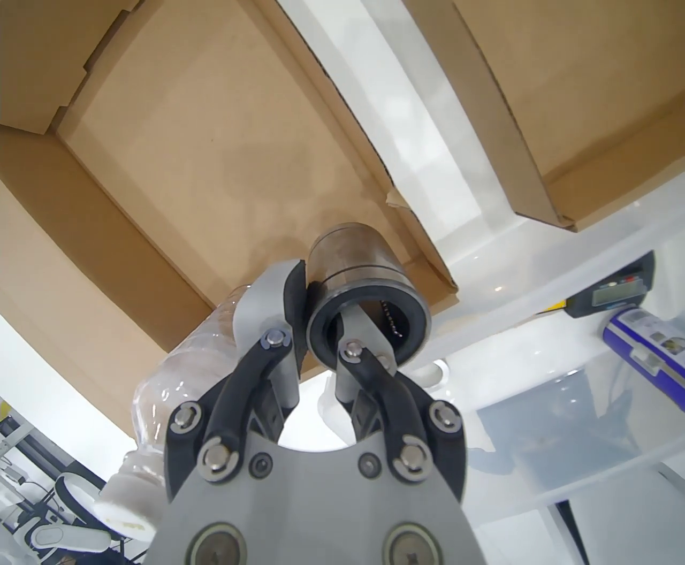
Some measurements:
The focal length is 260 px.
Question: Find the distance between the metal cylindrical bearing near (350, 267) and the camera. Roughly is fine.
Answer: Around 0.12 m

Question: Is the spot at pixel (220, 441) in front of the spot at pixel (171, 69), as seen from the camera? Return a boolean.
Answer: True

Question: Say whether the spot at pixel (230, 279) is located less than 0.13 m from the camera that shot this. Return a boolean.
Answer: False

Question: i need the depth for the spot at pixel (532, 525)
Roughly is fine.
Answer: Around 0.44 m

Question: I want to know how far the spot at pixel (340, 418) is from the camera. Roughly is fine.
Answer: Around 0.18 m

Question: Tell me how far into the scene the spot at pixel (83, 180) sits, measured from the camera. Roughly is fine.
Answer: Around 0.22 m

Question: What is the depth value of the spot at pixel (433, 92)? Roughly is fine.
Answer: Around 0.17 m

